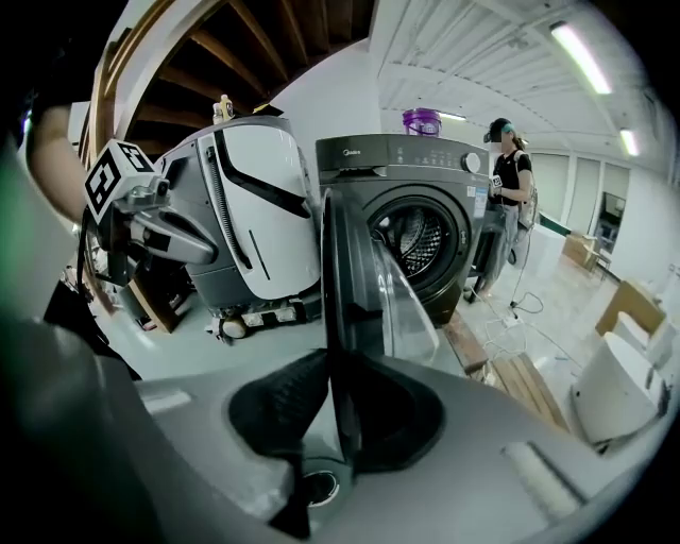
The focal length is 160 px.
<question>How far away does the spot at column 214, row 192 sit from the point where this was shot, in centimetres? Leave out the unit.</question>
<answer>49</answer>
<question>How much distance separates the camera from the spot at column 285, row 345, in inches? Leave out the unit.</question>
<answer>32</answer>
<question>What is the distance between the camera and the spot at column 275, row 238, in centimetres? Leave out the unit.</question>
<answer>64</answer>
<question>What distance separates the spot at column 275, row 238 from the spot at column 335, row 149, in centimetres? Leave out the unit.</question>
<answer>42</answer>
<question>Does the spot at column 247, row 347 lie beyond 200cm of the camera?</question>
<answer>no</answer>
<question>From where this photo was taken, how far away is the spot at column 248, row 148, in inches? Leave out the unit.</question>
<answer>18</answer>
